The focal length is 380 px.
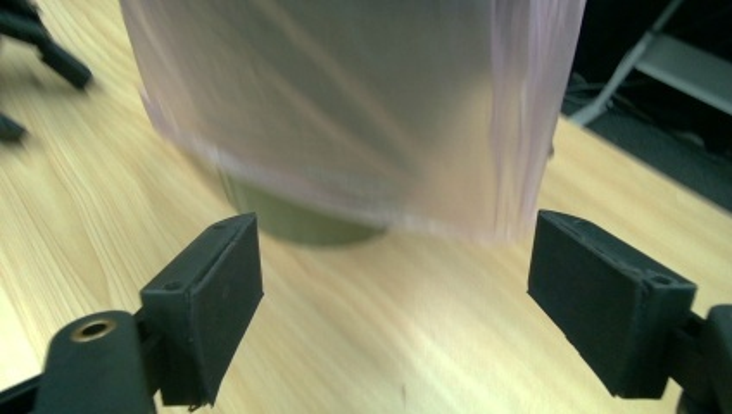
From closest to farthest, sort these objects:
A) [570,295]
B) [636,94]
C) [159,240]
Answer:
1. [570,295]
2. [159,240]
3. [636,94]

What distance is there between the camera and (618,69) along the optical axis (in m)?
1.599

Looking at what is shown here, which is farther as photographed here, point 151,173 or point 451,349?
point 151,173

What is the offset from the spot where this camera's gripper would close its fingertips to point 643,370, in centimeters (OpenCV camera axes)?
(4.1, 2.3, -4.5)

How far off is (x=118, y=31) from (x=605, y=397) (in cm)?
55.6

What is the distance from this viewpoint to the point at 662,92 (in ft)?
5.619

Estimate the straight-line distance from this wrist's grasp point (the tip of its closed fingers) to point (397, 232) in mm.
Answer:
185

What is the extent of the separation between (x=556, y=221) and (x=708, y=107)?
217.3 cm

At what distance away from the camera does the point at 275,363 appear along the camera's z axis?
0.220 meters

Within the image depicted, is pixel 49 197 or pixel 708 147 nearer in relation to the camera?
pixel 49 197

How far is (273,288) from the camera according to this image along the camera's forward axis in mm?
249

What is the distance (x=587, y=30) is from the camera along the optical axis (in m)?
1.555

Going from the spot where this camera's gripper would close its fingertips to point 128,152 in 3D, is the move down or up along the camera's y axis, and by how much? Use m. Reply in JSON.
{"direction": "up", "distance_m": 0.050}

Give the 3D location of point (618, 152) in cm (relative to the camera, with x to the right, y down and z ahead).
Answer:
(28.7, -6.2, 42.2)

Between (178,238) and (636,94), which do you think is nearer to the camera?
(178,238)

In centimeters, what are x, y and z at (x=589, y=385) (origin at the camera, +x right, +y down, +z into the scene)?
(14.6, 11.6, 24.2)

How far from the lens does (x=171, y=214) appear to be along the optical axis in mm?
273

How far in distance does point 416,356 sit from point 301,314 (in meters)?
0.078

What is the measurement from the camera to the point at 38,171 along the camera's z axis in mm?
276

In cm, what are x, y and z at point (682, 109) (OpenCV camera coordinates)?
(145.0, -44.5, 170.1)

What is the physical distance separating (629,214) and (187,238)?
38.9 cm

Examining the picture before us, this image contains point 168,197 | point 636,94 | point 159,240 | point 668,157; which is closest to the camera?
point 159,240

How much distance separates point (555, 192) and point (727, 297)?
0.156m

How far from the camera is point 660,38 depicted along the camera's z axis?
149.0cm

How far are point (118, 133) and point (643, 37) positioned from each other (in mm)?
1876

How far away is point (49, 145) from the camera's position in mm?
293

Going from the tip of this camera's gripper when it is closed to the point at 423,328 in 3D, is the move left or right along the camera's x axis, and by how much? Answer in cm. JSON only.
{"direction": "right", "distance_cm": 3.0}
